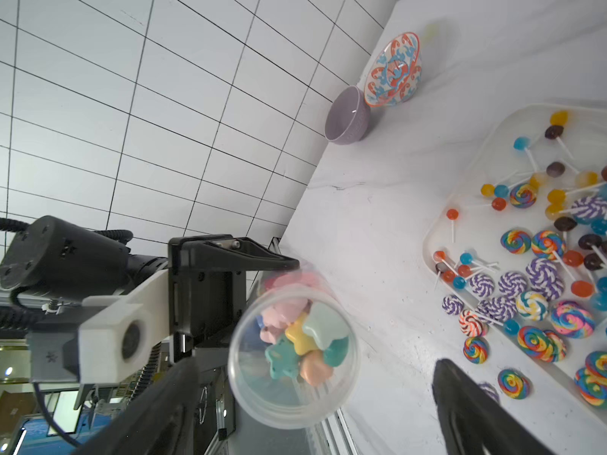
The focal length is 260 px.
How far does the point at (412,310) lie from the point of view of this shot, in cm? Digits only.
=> 36.8
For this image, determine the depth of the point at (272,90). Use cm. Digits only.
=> 61.8
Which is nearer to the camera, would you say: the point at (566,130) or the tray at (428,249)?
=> point at (566,130)
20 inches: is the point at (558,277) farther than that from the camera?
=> No.
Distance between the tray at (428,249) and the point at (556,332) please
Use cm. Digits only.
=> 15.8
